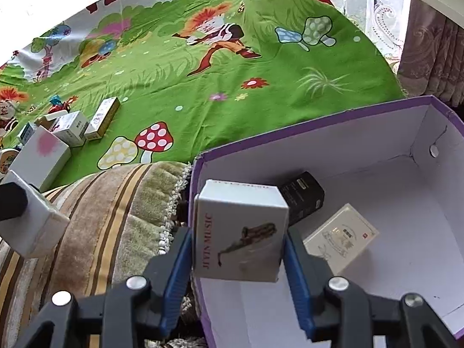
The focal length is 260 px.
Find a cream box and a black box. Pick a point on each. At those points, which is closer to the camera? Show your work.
Cream box: at (341, 237), depth ≈ 24.5 cm
Black box: at (303, 194), depth ≈ 29.7 cm
Compare the depths: 24.5 < 29.7
Answer: cream box
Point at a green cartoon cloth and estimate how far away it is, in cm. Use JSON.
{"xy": [192, 79], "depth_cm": 37.7}
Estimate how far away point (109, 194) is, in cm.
19.6
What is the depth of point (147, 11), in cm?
57.1
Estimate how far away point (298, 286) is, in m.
0.08
